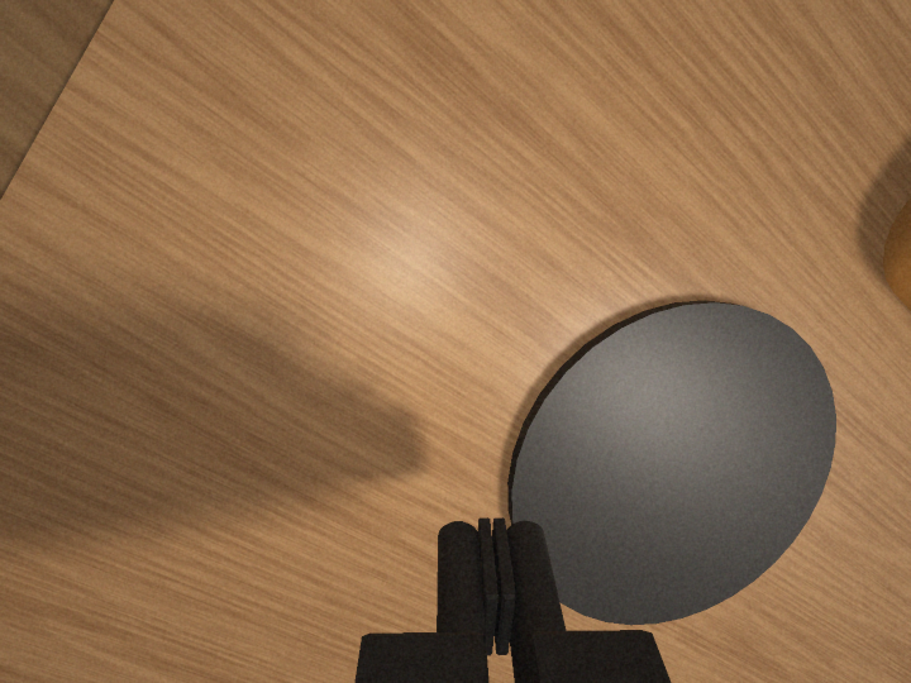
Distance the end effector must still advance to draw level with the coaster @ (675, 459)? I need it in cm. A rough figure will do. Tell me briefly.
3 cm ahead.
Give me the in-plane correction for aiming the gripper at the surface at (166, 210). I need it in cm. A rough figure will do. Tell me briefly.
Approximately 7 cm left and 6 cm up.
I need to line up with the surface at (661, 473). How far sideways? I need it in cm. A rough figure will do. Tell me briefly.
Approximately 5 cm right.
